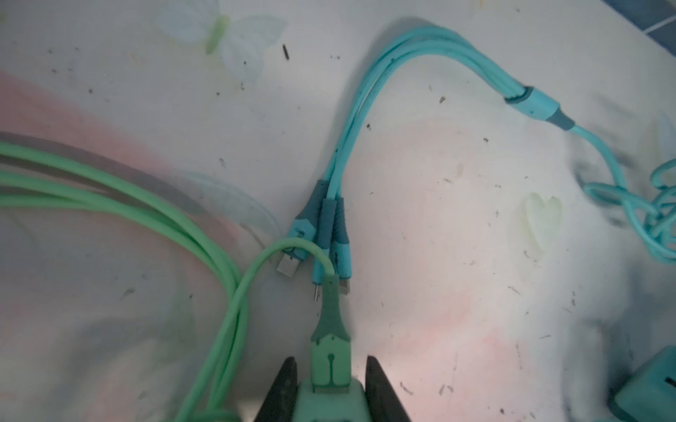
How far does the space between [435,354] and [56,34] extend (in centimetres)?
19.3

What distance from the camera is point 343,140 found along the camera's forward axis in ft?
0.35

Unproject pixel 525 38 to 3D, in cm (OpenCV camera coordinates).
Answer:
(11.8, -10.8, 14.3)

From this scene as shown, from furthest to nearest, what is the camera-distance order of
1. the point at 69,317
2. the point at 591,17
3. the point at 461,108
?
1. the point at 591,17
2. the point at 461,108
3. the point at 69,317

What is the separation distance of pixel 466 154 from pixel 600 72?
13.5 cm

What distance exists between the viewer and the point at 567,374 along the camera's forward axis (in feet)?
0.51

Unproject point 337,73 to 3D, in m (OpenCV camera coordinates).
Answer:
(0.004, -0.066, 0.107)

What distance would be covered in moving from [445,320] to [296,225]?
0.09m

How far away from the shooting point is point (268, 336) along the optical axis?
97mm

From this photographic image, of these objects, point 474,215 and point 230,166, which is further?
point 474,215

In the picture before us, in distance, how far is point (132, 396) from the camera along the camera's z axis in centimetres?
8.3

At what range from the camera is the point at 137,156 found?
8.4 centimetres

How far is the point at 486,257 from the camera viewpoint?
134mm

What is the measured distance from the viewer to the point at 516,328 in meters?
0.14

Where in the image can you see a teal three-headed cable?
[329,226]

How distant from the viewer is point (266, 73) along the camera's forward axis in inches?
3.84

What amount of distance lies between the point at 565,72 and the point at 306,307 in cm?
21.4

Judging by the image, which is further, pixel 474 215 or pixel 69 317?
pixel 474 215
